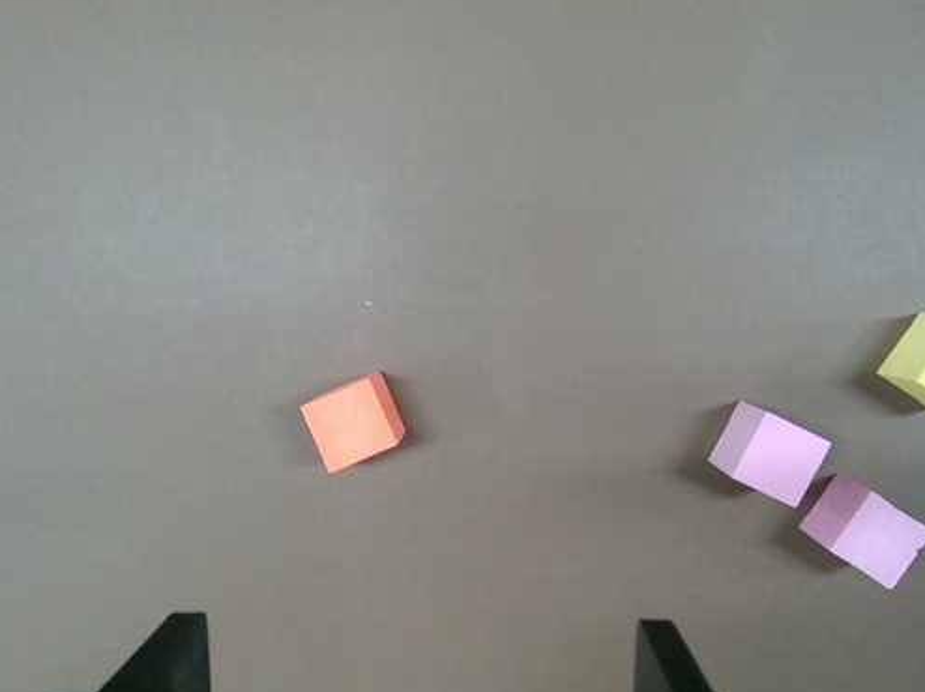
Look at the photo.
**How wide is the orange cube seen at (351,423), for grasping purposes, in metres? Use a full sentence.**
The true width of the orange cube seen at (351,423) is 0.074 m.

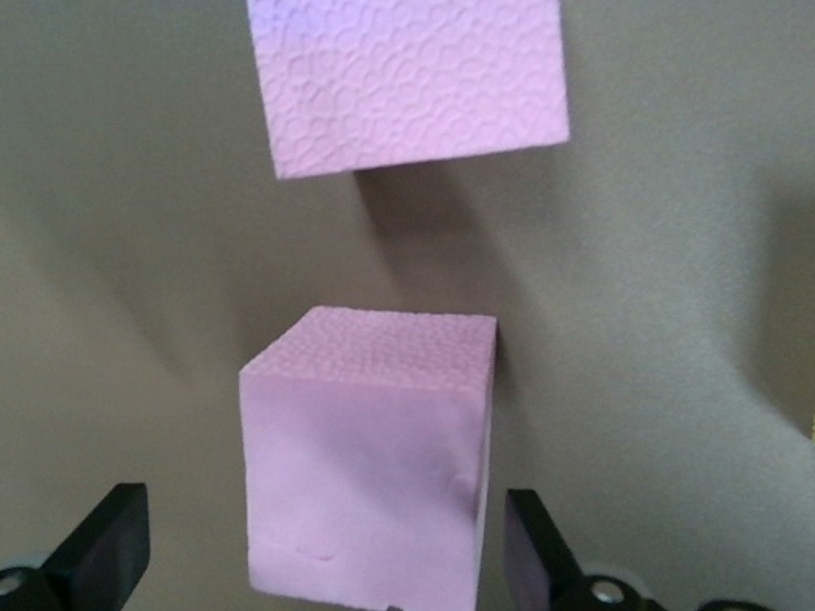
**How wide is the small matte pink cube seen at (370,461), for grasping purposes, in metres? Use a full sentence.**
The true width of the small matte pink cube seen at (370,461) is 0.059 m.

